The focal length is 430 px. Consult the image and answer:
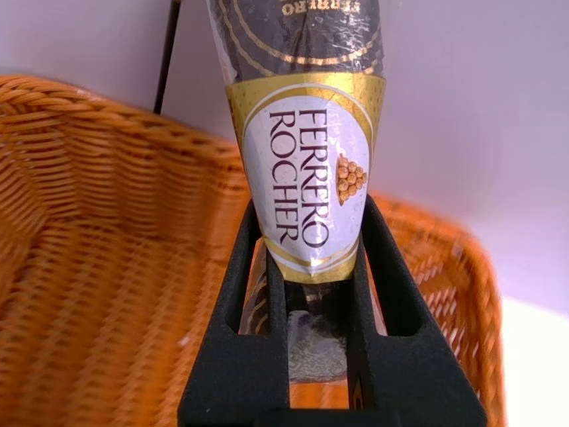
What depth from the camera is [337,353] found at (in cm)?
10.2

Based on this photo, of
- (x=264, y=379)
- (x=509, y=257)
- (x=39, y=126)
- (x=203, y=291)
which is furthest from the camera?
(x=509, y=257)

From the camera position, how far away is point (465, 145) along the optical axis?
0.214m

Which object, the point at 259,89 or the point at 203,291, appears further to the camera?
the point at 203,291

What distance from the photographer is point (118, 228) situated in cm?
26.3

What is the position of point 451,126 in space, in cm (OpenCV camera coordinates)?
(7.8, -4.1, 20.4)

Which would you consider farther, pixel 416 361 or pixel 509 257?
pixel 509 257

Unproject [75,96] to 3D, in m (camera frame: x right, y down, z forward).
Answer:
(-0.103, -0.057, 0.207)

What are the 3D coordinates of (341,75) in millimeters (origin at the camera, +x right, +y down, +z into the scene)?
(10, -24, 77)

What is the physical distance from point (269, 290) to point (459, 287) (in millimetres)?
204

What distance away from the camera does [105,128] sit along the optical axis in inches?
8.27

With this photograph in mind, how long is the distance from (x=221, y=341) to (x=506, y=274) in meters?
0.317

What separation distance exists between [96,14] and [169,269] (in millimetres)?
149

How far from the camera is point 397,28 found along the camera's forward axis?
16.1cm

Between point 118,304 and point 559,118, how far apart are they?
243 millimetres

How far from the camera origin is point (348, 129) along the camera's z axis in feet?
0.265

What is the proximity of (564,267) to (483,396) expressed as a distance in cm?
14.4

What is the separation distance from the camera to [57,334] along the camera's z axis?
229mm

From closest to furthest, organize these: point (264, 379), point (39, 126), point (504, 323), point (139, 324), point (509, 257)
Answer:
1. point (264, 379)
2. point (39, 126)
3. point (139, 324)
4. point (509, 257)
5. point (504, 323)

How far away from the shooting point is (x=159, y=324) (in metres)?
0.250

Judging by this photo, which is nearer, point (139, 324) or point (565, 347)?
point (139, 324)

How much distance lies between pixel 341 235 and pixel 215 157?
142 millimetres

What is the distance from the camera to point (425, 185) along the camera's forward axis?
249 mm
